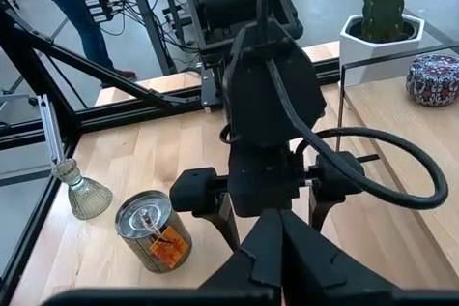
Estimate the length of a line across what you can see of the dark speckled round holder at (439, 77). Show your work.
Real size: about 6.2 cm
Edges: (430, 105), (444, 55)
Apparent size = sqrt((444 - 430)^2 + (105 - 55)^2) = 52 px
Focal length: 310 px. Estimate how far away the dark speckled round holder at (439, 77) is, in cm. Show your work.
Distance from the camera = focal length * real size / apparent size = 310 * 6.2 / 52 = 37.0 cm
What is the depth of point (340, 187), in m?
0.284
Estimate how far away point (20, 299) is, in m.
0.439
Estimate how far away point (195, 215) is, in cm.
31.1
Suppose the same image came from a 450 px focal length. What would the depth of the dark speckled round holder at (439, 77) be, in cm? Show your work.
Distance from the camera = focal length * real size / apparent size = 450 * 6.2 / 52 = 53.7 cm
